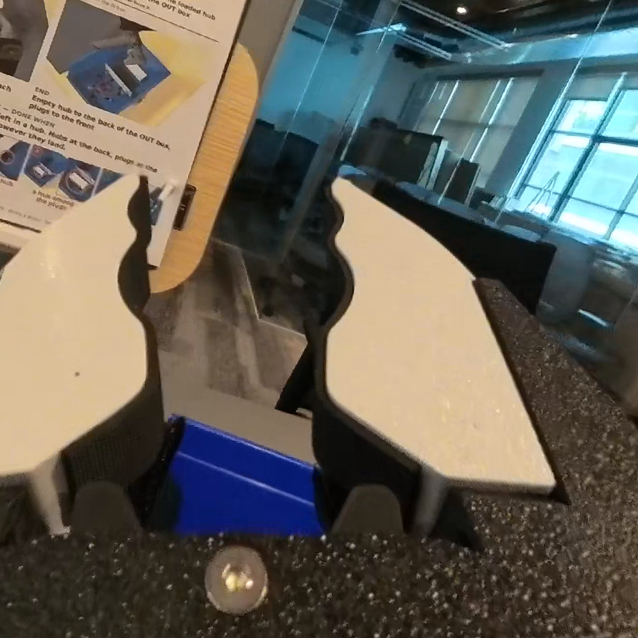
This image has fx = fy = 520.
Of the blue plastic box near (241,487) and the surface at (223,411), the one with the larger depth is the surface at (223,411).
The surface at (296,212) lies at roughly 3.948 m from the camera.
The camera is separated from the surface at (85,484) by 0.066 m.
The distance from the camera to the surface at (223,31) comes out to 0.402 m.
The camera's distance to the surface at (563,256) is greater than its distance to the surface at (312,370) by 3.543 m.
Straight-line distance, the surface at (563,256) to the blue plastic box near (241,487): 4.655 m.
